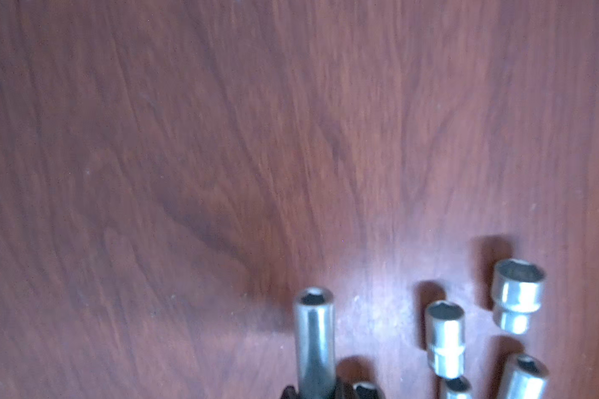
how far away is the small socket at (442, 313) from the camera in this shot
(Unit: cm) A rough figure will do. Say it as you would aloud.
Eleven centimetres
